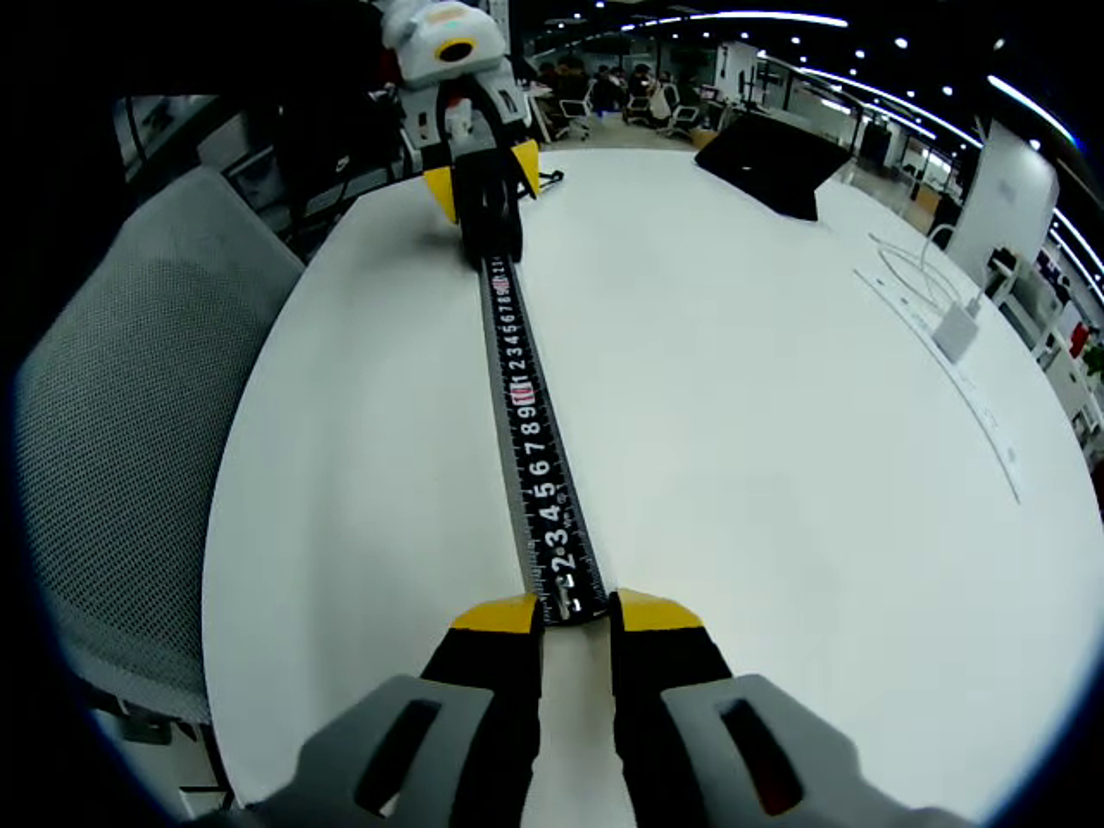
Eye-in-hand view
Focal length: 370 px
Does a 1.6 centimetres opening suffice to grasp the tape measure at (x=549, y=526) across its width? No.
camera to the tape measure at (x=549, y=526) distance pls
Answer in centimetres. 13.2
